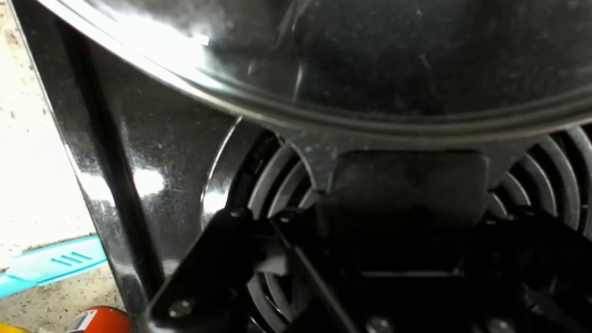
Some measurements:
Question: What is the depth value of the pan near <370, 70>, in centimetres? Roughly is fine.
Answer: about 8 centimetres

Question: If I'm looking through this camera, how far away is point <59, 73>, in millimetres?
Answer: about 142 millimetres

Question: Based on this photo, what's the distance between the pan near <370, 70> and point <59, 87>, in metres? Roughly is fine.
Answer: about 0.13 metres

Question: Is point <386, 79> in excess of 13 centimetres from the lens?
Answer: no

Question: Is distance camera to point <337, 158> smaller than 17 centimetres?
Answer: yes

